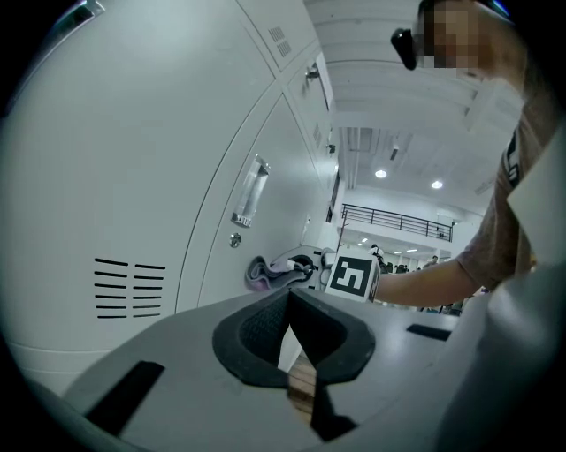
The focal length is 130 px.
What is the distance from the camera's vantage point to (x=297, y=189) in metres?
0.33

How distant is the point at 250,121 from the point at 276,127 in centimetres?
6.5

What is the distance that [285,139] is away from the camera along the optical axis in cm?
23.4

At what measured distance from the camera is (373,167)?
14.192 feet

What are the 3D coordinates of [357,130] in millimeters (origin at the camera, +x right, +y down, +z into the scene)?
(2179, -2862, 3205)

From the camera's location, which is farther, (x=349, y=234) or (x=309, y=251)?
(x=349, y=234)

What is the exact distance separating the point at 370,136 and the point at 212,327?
4984 mm

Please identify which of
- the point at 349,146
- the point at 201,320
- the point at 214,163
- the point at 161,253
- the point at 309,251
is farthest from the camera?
the point at 349,146

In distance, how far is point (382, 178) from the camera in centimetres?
461.7

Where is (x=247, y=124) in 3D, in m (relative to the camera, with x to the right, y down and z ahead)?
(-0.050, -0.137, 0.151)

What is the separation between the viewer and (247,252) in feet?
0.70

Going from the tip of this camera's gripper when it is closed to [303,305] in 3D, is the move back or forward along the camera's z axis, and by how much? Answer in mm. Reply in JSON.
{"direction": "back", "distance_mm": 26}

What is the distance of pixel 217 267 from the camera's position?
16.4 cm

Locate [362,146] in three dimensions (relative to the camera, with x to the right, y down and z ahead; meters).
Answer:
(2.584, -2.637, 3.728)

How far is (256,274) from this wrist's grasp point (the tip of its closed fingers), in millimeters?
129

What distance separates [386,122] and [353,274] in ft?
5.77

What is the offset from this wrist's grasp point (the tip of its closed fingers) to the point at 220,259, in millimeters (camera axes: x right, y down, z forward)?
(-94, -7, 56)

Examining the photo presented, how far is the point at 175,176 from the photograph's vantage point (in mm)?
98

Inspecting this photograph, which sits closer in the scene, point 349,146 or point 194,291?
point 194,291

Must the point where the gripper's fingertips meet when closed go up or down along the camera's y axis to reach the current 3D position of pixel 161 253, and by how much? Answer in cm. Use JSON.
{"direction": "up", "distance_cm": 2.7}

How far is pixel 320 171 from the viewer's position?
1.573ft

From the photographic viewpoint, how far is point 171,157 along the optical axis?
8.9 cm

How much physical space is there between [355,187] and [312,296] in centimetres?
687.1

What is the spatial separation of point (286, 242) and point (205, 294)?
22.5 centimetres

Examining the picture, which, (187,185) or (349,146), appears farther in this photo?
(349,146)

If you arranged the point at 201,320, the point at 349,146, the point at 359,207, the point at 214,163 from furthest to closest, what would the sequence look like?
the point at 359,207 → the point at 349,146 → the point at 214,163 → the point at 201,320

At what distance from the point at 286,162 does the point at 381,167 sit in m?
5.69
